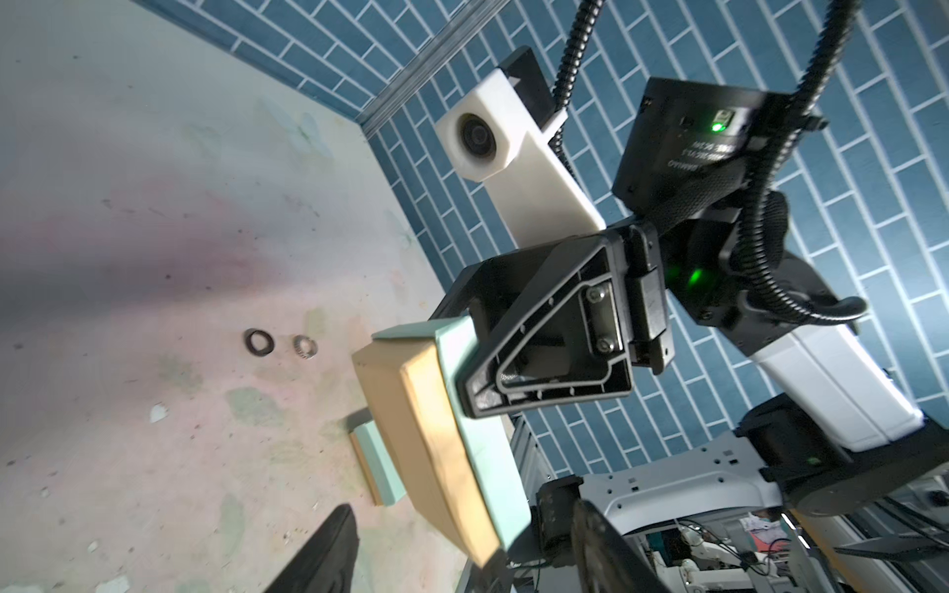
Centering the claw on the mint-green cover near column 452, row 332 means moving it 0 cm left and 4 cm up.
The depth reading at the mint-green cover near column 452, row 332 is 11 cm.
